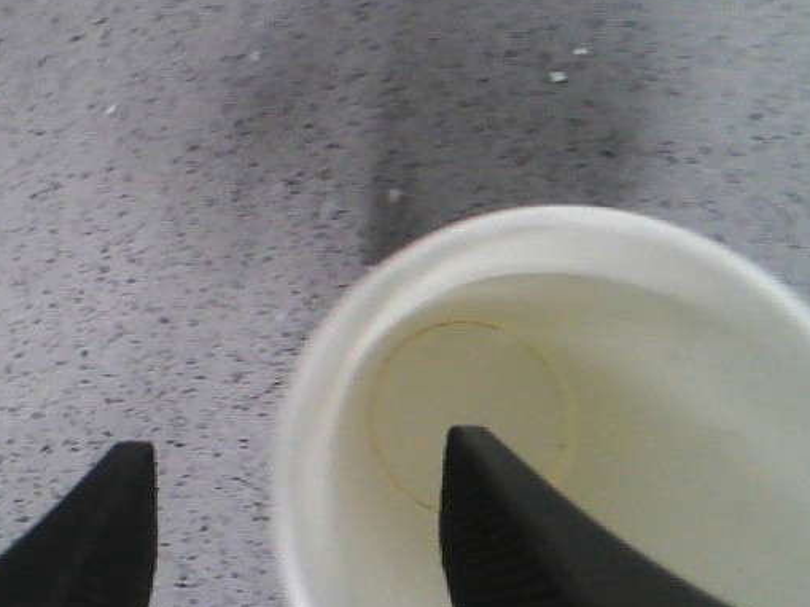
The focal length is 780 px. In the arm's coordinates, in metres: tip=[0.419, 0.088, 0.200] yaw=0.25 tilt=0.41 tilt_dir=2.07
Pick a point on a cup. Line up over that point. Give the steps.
Cup: pixel (643, 365)
Going straight down, the gripper lands at: (298, 479)
Gap right in the picture ≈ 0.068 m
Gap up in the picture ≈ 0.016 m
Picture right, in the arm's axes = (cos(yaw), sin(yaw)) = (cos(0.25), sin(0.25)) = (0.969, 0.247)
Picture up, in the arm's axes = (-sin(yaw), cos(yaw)) = (-0.247, 0.969)
Move = gap right * picture right + gap up * picture up = 0.068 * (0.969, 0.247) + 0.016 * (-0.247, 0.969) = (0.062, 0.032) m
Target = tip + move = (0.419, 0.088) + (0.062, 0.032) = (0.481, 0.120) m
Distance to move = sqrt(0.062^2 + 0.032^2) = 0.070 m
Already lined up (within 0.02 m)? 0.070 >= 0.02, so no
